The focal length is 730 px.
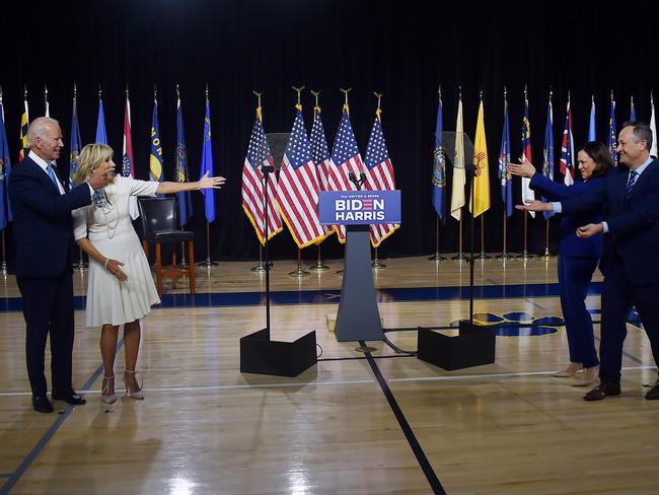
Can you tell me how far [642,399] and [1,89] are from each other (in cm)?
871

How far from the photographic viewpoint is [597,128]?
10.9m

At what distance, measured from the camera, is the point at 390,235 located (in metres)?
10.5

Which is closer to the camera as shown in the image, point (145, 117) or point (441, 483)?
point (441, 483)

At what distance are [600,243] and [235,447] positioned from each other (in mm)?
2454

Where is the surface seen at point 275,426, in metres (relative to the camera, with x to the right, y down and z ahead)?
(-0.28, 0.94, 3.83)

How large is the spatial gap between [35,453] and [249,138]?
7.13 m

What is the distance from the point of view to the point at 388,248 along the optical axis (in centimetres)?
1055

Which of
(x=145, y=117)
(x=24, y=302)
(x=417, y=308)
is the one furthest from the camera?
(x=145, y=117)

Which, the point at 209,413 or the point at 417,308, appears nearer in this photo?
the point at 209,413

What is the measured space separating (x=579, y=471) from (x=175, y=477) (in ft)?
5.83

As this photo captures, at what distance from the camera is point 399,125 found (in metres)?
10.5

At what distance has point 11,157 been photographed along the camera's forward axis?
9.87 meters

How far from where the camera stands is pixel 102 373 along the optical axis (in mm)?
4867

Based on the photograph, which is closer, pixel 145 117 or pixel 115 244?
pixel 115 244

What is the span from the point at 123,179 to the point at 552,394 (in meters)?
2.77

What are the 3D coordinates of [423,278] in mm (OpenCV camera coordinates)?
(1119, 369, 8719)

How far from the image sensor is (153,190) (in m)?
4.13

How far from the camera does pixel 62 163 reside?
990 centimetres

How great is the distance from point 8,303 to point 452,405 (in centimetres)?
507

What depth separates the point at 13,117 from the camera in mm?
9844

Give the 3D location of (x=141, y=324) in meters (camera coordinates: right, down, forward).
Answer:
(-1.63, 0.66, 6.33)

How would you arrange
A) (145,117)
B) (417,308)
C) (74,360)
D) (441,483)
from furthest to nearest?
1. (145,117)
2. (417,308)
3. (74,360)
4. (441,483)
